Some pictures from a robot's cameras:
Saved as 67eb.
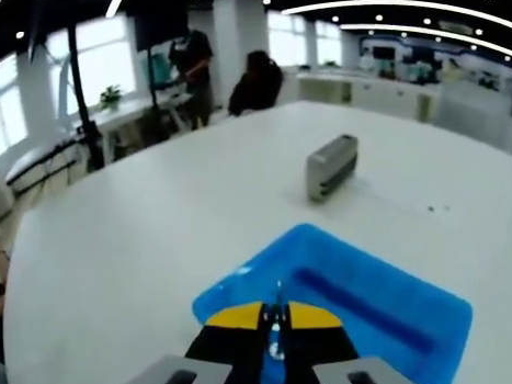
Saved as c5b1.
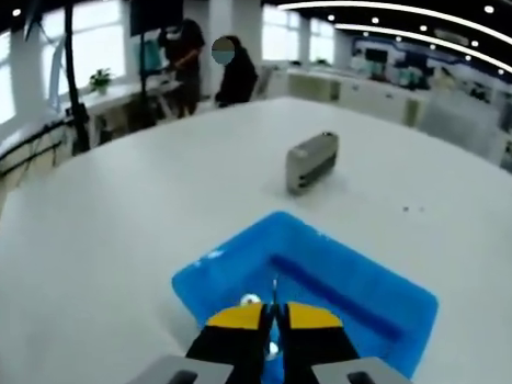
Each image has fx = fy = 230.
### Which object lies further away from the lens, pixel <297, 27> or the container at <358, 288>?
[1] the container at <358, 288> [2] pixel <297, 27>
[2] pixel <297, 27>

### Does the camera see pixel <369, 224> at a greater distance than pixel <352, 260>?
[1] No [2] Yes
[2] Yes

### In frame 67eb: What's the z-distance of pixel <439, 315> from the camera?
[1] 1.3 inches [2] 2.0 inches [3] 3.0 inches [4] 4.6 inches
[4] 4.6 inches

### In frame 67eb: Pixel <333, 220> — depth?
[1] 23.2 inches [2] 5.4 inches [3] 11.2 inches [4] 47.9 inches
[3] 11.2 inches

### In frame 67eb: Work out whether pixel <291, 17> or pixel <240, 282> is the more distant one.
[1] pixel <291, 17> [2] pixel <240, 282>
[1] pixel <291, 17>

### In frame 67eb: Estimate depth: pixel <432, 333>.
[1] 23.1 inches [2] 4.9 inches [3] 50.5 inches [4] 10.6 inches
[2] 4.9 inches

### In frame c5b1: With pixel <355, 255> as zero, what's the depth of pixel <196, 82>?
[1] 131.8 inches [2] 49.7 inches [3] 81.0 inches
[3] 81.0 inches

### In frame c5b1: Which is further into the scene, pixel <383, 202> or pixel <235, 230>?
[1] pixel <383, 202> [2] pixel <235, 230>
[1] pixel <383, 202>

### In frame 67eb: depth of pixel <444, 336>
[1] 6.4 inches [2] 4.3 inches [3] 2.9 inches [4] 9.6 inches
[2] 4.3 inches

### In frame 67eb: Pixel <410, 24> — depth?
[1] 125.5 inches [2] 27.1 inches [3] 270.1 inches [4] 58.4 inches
[1] 125.5 inches

